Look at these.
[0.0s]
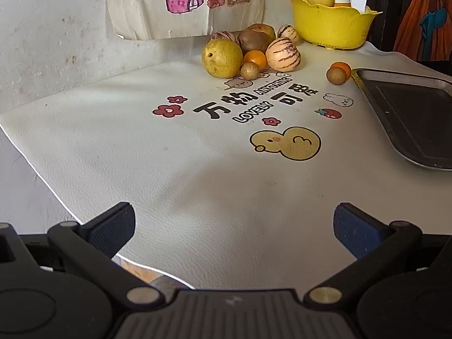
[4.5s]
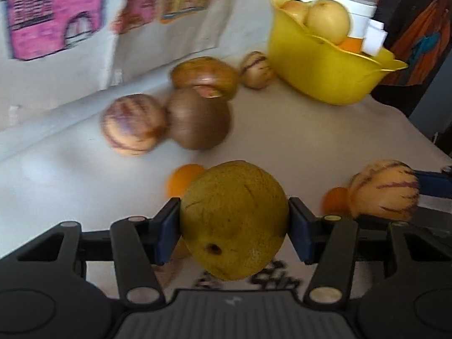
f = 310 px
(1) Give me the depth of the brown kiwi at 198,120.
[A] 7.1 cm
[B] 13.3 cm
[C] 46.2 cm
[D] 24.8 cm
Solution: D
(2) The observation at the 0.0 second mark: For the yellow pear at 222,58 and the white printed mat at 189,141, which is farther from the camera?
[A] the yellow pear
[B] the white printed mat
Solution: A
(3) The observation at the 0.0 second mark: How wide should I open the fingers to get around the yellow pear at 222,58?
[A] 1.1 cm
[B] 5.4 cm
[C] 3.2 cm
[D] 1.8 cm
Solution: B
